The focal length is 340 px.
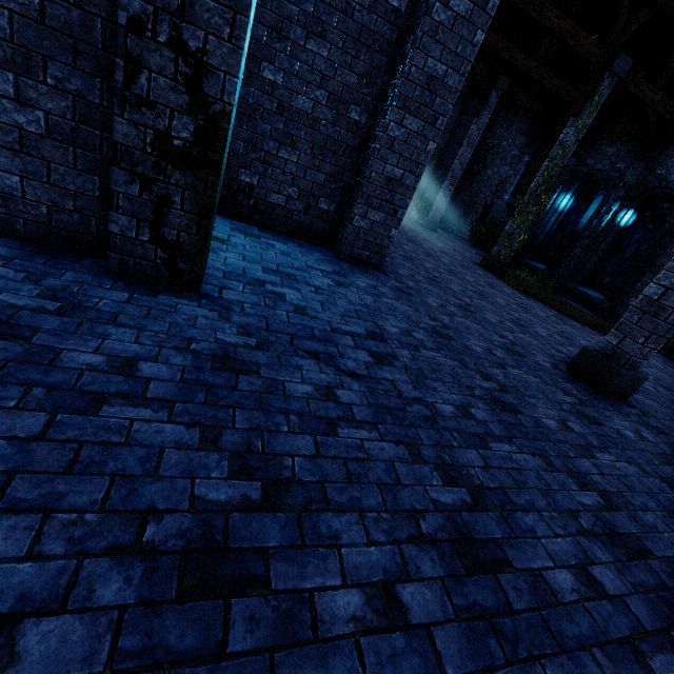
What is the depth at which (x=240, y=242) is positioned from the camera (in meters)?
5.41

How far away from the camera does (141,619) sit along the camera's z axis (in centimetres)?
126

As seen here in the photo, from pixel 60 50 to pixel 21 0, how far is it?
296 millimetres

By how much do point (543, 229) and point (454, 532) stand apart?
17.4m

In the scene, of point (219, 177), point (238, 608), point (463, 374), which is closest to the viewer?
point (238, 608)

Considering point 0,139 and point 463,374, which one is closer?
point 0,139

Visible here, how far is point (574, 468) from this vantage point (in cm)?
322

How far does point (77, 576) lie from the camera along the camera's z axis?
1302mm

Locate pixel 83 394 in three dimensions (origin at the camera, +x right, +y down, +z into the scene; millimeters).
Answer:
(-1499, 340, 1994)

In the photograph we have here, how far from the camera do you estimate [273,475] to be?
6.52 ft

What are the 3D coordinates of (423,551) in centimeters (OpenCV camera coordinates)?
(49, 122, 192)

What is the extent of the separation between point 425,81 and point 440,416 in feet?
17.2

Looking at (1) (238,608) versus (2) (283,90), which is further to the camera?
(2) (283,90)

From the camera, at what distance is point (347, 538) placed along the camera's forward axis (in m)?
1.82

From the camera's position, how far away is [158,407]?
2107 mm

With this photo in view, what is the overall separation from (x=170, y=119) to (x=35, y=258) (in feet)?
5.66

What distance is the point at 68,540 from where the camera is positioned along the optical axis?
4.55 ft

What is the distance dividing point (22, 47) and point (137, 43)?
0.91 m

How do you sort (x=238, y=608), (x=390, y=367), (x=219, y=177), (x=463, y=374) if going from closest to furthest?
(x=238, y=608) < (x=219, y=177) < (x=390, y=367) < (x=463, y=374)

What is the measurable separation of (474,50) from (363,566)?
6.89 meters

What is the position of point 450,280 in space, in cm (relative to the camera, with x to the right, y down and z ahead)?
(291, -145, 867)

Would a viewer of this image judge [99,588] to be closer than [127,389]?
Yes

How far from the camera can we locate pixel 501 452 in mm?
3018
